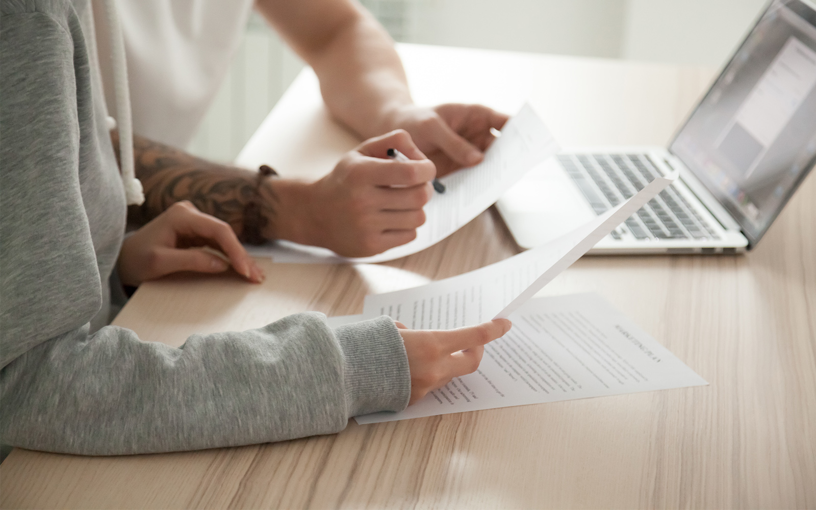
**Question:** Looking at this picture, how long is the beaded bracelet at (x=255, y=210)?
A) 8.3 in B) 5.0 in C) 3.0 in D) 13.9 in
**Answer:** C

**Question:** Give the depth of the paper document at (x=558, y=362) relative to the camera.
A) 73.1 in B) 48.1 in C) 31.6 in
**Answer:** C

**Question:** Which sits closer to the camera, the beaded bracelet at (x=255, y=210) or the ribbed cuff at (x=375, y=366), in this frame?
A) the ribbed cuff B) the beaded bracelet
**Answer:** A

